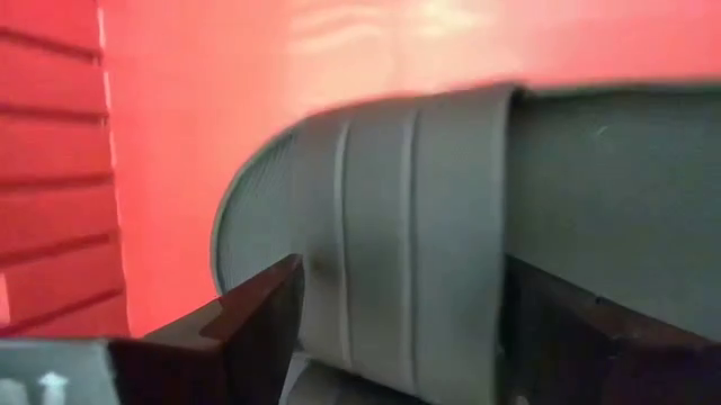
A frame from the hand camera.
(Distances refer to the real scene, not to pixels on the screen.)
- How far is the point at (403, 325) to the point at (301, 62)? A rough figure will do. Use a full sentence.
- The distance separating the point at (403, 325) and the point at (301, 62) is roughly 0.12 metres.
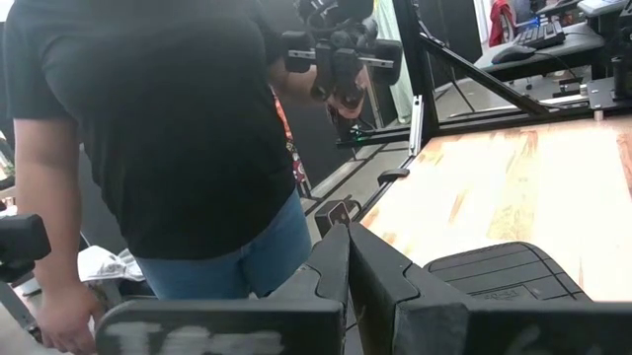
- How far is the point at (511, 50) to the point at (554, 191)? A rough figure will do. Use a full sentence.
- The distance separating the point at (511, 50) and the point at (554, 191) is roughly 0.79 metres.
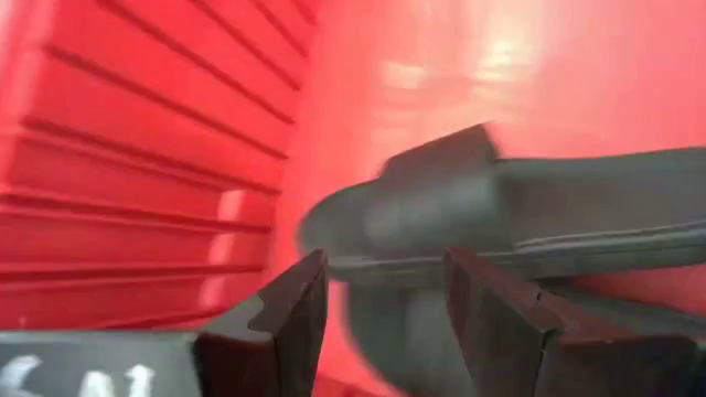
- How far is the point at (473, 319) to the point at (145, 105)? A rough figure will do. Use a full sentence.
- The distance separating the point at (473, 319) and the point at (145, 105) is roughly 0.19 metres.
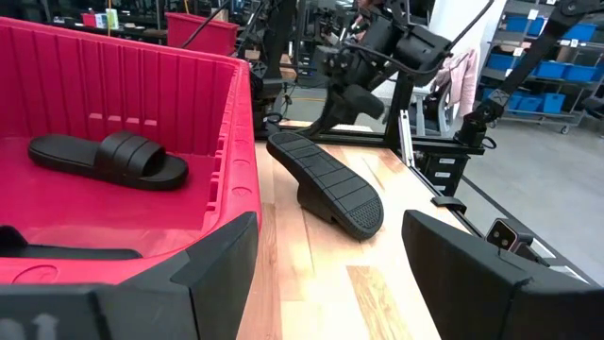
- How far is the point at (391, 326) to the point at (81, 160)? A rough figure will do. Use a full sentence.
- The distance separating the point at (391, 326) and the point at (81, 160) is roughly 0.48 metres.
